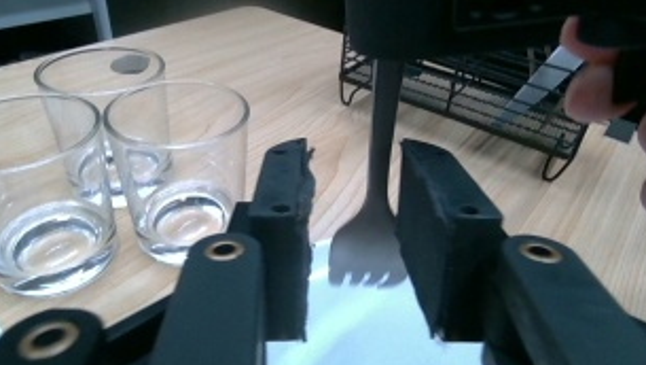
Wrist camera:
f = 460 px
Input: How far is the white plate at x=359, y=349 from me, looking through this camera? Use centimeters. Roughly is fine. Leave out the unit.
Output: 22
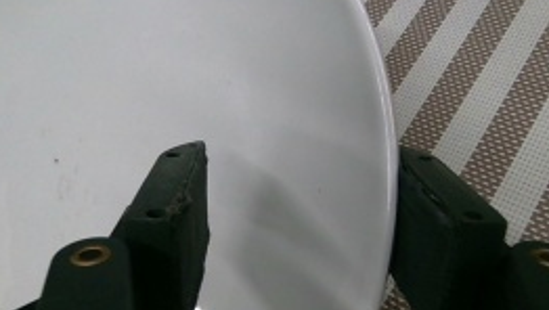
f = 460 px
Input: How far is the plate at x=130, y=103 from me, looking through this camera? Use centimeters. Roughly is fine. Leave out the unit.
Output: 16
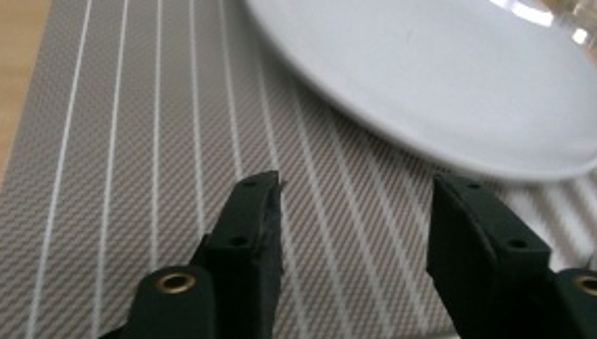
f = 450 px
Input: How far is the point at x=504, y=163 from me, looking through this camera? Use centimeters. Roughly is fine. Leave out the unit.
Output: 17
